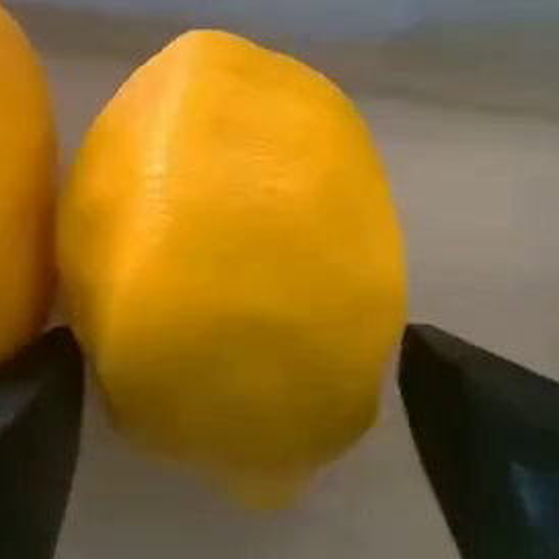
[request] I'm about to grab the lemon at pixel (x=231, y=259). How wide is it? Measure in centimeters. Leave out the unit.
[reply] 5.2
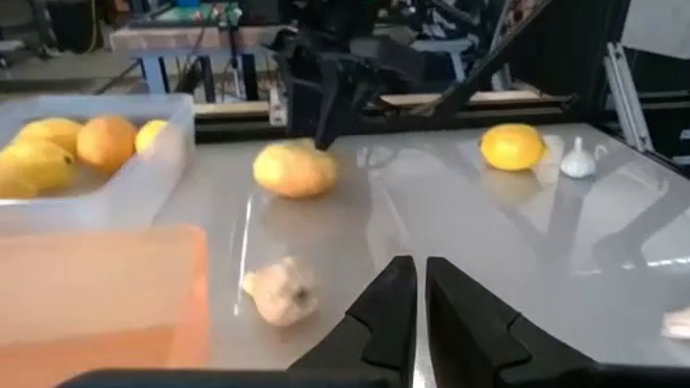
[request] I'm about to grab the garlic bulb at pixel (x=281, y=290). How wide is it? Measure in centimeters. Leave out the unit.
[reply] 3.9
